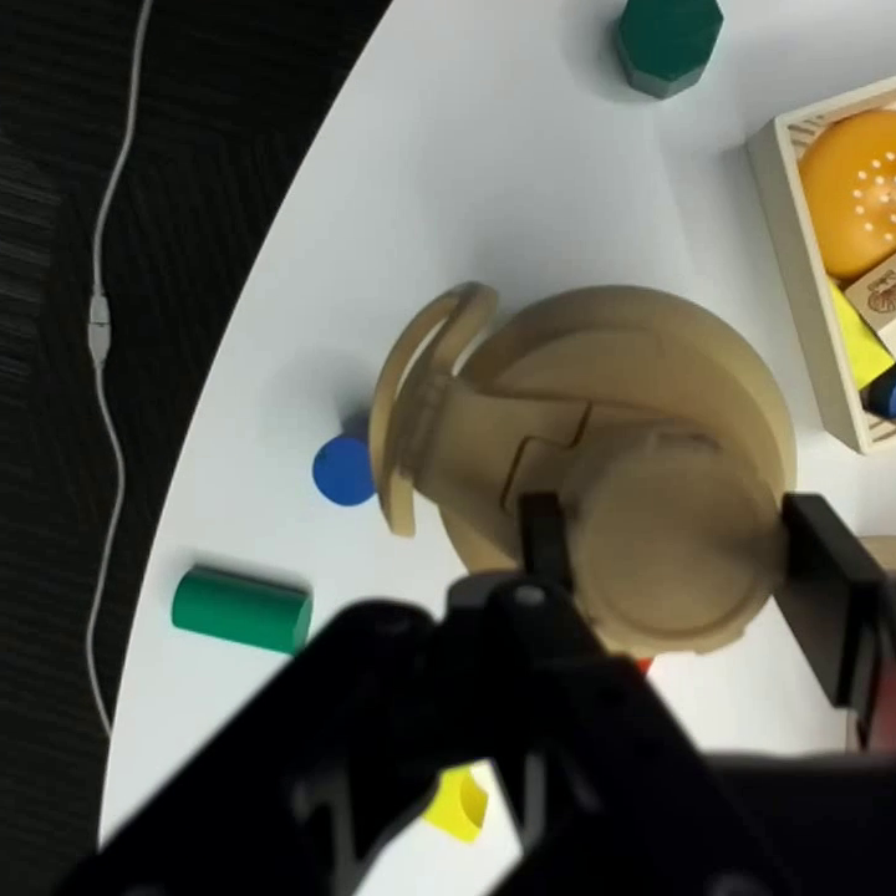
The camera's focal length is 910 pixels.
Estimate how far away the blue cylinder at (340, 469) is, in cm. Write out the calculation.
Real span ≈ 2.9 cm
Edge pixels: (335, 437), (347, 507)
Span in the image = √((347 - 335)² + (507 - 437)²) = 71 px
Distance from the camera = focal length × real span / span in the image = 910 × 2.9 / 71 = 37.2 cm
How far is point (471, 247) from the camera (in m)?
0.400
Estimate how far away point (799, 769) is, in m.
0.095
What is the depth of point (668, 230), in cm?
39.4
